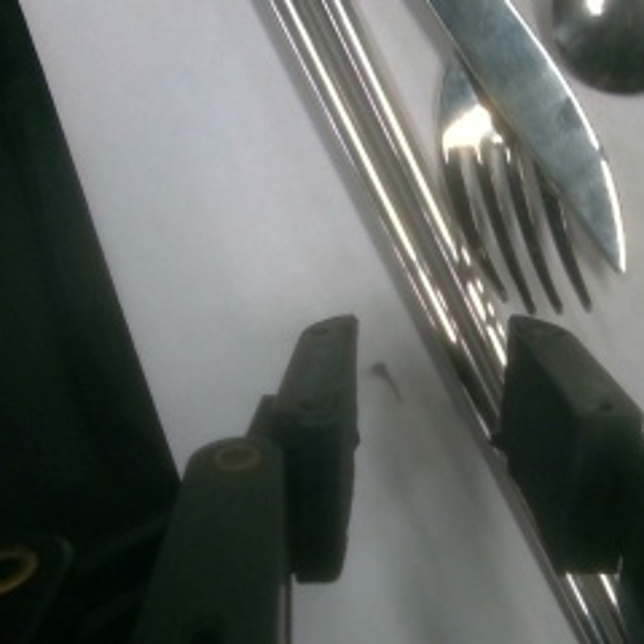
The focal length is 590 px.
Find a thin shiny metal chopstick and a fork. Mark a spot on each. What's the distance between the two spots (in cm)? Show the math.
Thin shiny metal chopstick: at (583, 597), depth ≈ 12.2 cm
Fork: at (497, 189), depth ≈ 12.4 cm
Gap in the image plane ≈ 8.8 cm
Depth gap = 12.4 − 12.2 = 0.2 cm
Total distance = √(gap in the image plane² + depth gap²) = √(8.8² + 0.2²) = 8.8 cm
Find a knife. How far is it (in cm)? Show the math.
Pixel: (500, 49)
Opposite edges: (518, 140), (575, 101)
Apparent span = √((575 − 518)² + (140 − 101)²) = 69 px
Physical span ≈ 1.5 cm
Distance from the camera = focal length × physical span / apparent span = 590 × 1.5 / 69 = 12.8 cm
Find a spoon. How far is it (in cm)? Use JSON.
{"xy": [631, 41], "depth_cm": 12.4}
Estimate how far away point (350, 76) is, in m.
0.126
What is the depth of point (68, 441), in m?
0.192
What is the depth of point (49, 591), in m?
0.053
